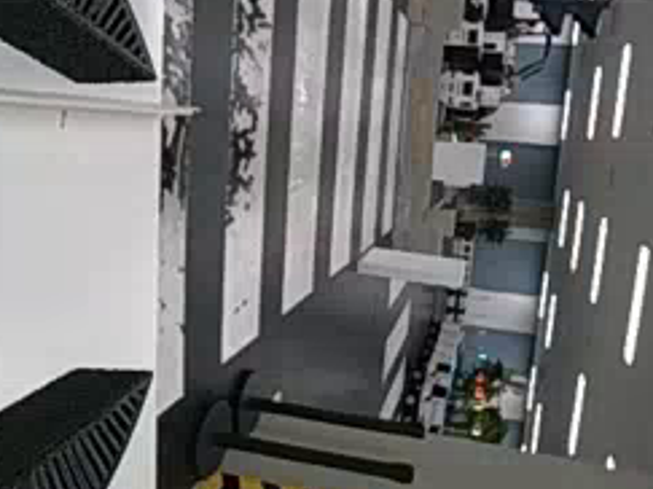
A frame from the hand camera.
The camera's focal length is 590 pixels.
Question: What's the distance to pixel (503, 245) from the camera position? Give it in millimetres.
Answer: About 13908 millimetres.

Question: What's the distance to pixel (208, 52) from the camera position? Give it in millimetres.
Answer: About 2156 millimetres.

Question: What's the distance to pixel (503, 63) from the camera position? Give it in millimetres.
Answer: About 9091 millimetres.

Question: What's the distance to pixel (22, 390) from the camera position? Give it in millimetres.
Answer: About 468 millimetres.

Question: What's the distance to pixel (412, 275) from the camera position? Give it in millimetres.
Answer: About 5060 millimetres.

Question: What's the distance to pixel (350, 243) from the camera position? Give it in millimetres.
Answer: About 4654 millimetres.

